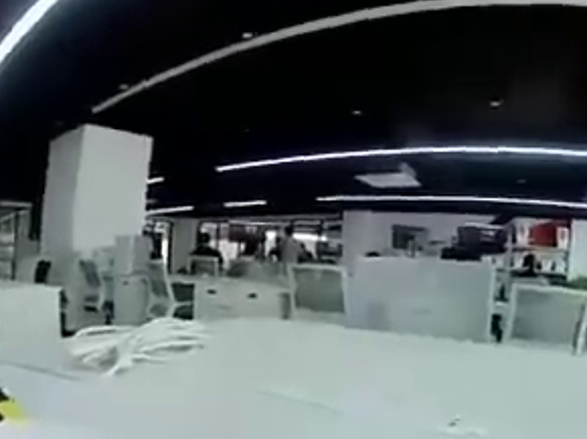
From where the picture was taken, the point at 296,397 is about 44 centimeters away.
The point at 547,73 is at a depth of 310 centimeters.
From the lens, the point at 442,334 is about 122 centimeters away.
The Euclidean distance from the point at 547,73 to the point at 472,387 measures 358 centimeters.
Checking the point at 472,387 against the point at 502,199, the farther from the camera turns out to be the point at 502,199.
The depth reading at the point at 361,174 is 504 centimeters.
